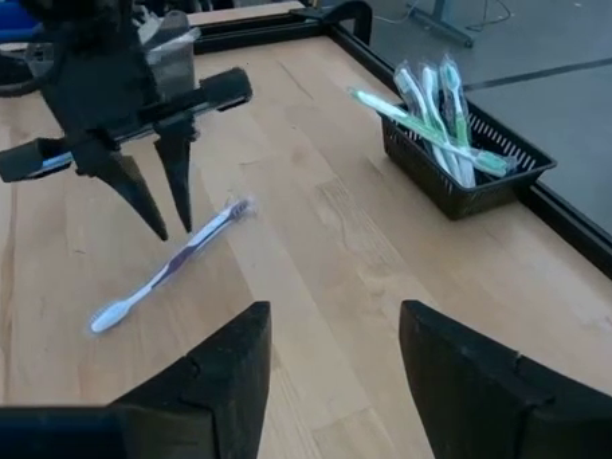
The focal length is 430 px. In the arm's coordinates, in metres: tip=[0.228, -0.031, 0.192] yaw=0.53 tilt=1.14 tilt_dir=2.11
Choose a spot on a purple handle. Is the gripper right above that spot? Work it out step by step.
Purple handle: at (172, 270)
Going straight down, the gripper lands: below the image
Error right in the image ≈ -0.120 m
Error up in the image ≈ 0.186 m
Image right, in the arm's axes = (cos(yaw), sin(yaw)) = (cos(0.53), sin(0.53)) = (0.863, 0.506)
Image up, in the arm's axes = (-sin(yaw), cos(yaw)) = (-0.506, 0.863)
Move = error right * image right + error up * image up = -0.120 * (0.863, 0.506) + 0.186 * (-0.506, 0.863) = (-0.198, 0.100) m
Target = tip + move = (0.228, -0.031) + (-0.198, 0.100) = (0.030, 0.069) m
Distance to move = sqrt((-0.198)^2 + 0.100^2) = 0.222 m
Lined up (within 0.02 m)? 0.222 >= 0.02, so no
